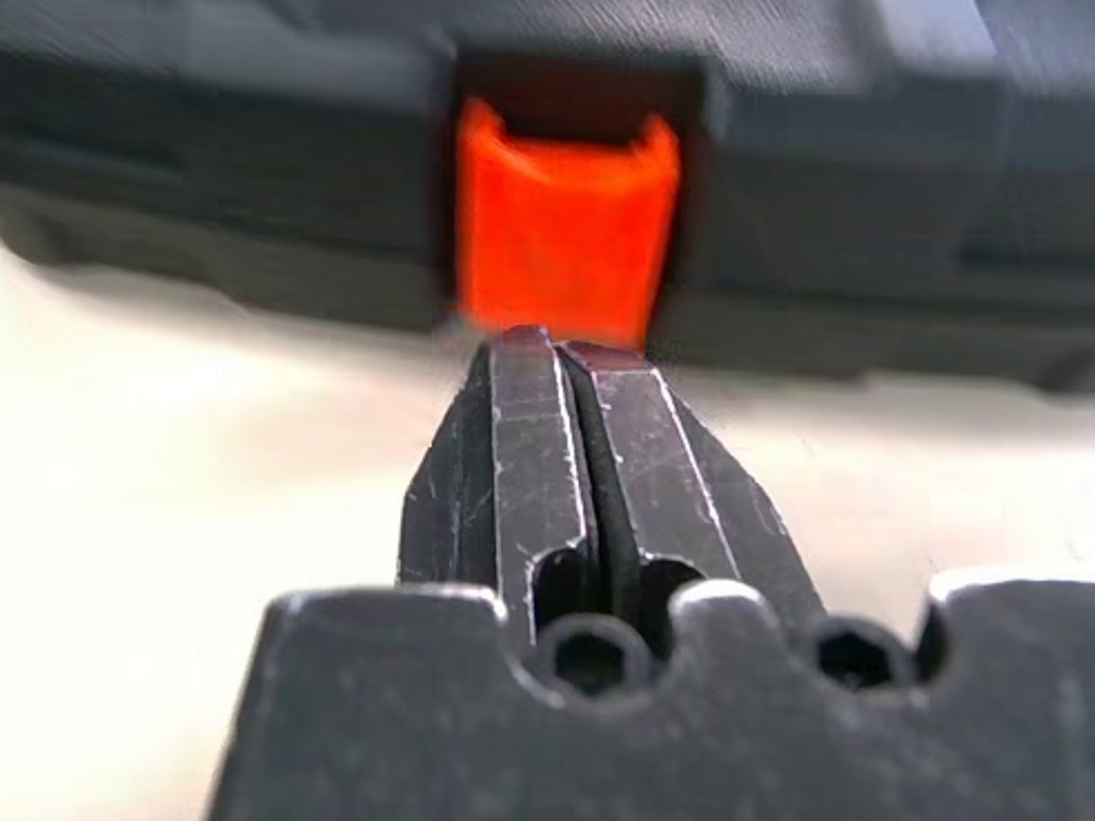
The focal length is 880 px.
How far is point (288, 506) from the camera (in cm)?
14.3
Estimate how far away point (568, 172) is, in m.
0.114
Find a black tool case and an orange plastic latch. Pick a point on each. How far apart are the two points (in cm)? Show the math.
Black tool case: at (188, 38), depth ≈ 11.6 cm
Orange plastic latch: at (564, 223), depth ≈ 11.7 cm
Offset across the image ≈ 5.6 cm
Depth offset = 11.7 - 11.6 = 0.1 cm
Distance = sqrt(offset across the image^2 + depth offset^2) = sqrt(5.6^2 + 0.1^2) = 5.6 cm
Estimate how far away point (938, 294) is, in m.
0.125
